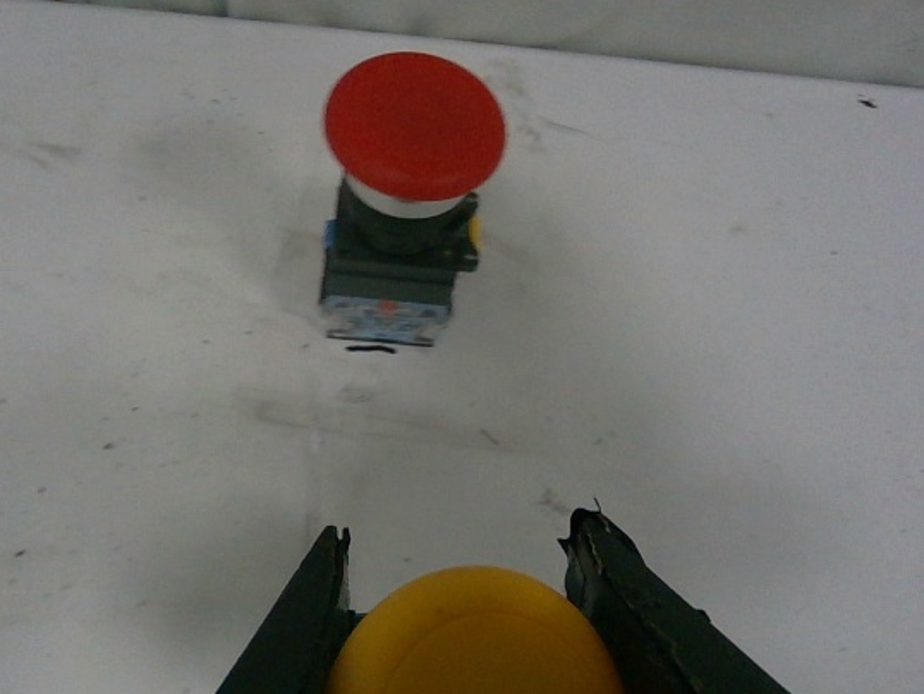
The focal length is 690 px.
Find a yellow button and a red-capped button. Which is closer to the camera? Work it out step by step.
Yellow button: at (474, 679), depth ~ 7.5 cm
Red-capped button: at (414, 126), depth ~ 14.0 cm
Compare the depths: 7.5 < 14.0
Answer: yellow button
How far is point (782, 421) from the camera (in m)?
0.205
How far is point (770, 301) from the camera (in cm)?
22.2
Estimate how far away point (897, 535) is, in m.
0.194
